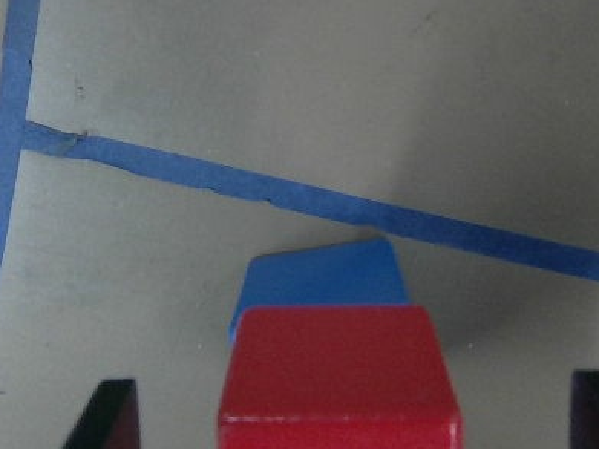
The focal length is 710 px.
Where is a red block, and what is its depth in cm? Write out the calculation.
Location: (340, 408)
Endpoints: (221, 403), (455, 403)
Apparent size = 455 - 221 = 234 px
True size ≈ 4.7 cm
Depth = focal length × true size / apparent size = 710 × 4.7 / 234 = 14.3 cm
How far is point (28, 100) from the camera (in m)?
0.23
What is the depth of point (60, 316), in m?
0.24
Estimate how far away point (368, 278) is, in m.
0.21
